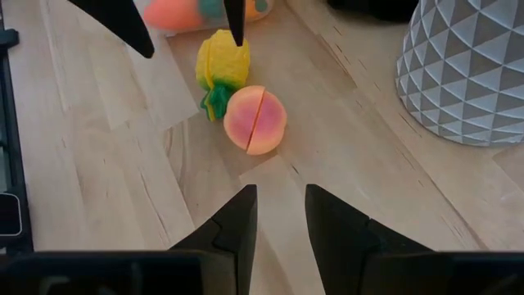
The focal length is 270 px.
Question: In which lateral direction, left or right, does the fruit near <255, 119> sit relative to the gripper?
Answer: Left.

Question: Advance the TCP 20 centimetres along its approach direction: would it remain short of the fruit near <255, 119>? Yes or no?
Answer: No.

